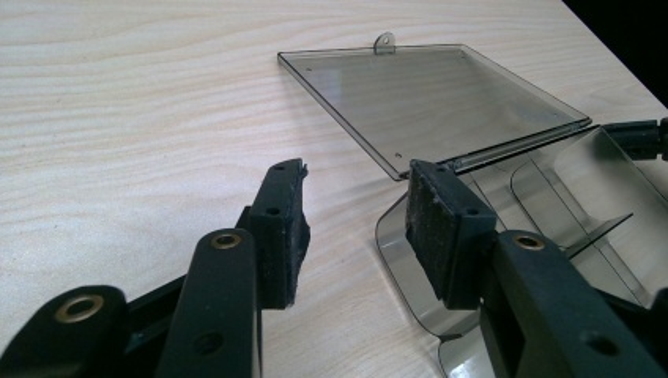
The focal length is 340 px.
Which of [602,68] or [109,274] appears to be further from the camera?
[602,68]

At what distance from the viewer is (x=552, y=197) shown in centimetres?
24.7

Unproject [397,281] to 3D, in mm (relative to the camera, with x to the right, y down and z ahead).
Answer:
(32, 46, 171)

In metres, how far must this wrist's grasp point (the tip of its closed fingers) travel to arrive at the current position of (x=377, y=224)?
0.073

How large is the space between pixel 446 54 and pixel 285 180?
0.838 ft

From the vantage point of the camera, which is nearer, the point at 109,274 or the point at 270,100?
the point at 109,274

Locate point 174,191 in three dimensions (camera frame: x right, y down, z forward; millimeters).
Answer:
(-72, 1, 154)

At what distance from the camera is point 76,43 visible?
0.568 ft

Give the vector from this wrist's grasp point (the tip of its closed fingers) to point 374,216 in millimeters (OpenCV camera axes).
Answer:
(12, 13, 75)

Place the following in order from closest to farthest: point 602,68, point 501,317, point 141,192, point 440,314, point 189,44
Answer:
point 501,317 < point 141,192 < point 440,314 < point 189,44 < point 602,68

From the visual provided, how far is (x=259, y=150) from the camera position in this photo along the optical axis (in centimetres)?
18.1

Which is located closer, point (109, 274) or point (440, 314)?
point (109, 274)

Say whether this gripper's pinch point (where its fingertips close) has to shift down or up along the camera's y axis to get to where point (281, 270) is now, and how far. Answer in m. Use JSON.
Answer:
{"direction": "down", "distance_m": 0.018}

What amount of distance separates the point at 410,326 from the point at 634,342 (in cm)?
12.0

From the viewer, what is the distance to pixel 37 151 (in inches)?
5.58

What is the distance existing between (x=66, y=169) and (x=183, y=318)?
12.8cm

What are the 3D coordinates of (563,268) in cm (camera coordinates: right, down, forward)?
(4.5, 1.5, 6.6)

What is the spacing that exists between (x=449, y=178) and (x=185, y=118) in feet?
0.451

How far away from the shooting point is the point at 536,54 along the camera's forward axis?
36.1 cm

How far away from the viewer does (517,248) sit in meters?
0.072

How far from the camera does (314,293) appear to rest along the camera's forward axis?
0.154m

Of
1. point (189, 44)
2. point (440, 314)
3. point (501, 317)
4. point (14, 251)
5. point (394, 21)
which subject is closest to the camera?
point (501, 317)

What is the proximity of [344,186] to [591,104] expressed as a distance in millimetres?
316

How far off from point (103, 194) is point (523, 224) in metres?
0.236

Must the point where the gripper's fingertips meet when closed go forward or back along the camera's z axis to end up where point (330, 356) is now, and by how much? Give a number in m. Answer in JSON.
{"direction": "forward", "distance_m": 0.032}

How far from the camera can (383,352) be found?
5.99 inches

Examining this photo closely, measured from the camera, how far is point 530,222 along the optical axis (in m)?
0.225
